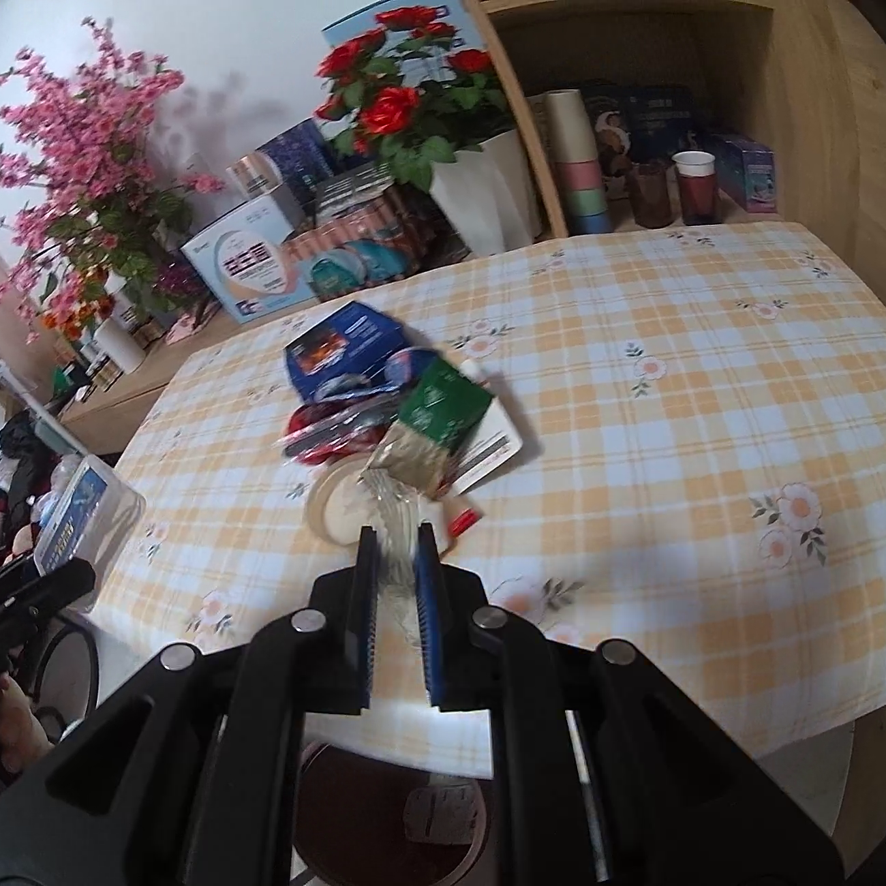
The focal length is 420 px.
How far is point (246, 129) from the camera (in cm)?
77.9
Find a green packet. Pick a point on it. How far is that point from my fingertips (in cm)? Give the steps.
Where the fingertips would meet: at (398, 552), depth ≈ 12.9 cm
Green packet: at (444, 407), depth ≈ 31.3 cm
Forward = object depth - fingertip depth = 31.3 - 12.9 = 18.4 cm
Right of the fingertips ≈ 3.6 cm
Down from the fingertips ≈ -5.8 cm
Total distance = √(forward² + right² + down²) = √(18.4² + 3.6² + (-5.8)²) = 19.6 cm
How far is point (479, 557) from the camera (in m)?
0.28
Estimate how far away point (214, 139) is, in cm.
80.6
